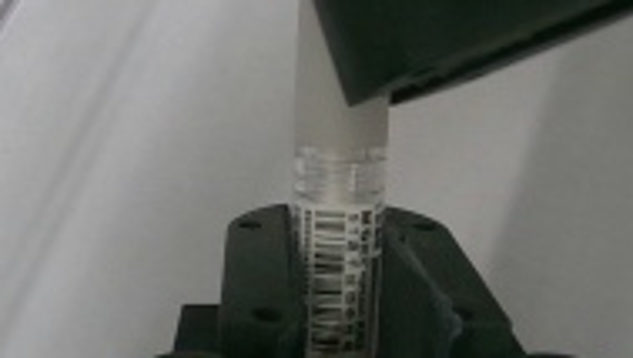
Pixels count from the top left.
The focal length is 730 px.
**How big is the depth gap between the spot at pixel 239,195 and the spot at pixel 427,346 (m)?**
by 0.094 m

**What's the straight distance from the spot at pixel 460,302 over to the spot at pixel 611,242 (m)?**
It's about 0.103 m.

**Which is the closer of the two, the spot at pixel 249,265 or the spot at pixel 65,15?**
Should be the spot at pixel 249,265.

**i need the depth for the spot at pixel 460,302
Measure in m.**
The spot at pixel 460,302 sits about 0.085 m away.

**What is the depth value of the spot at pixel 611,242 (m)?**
0.174 m from the camera.

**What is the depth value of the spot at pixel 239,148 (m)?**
0.184 m from the camera.

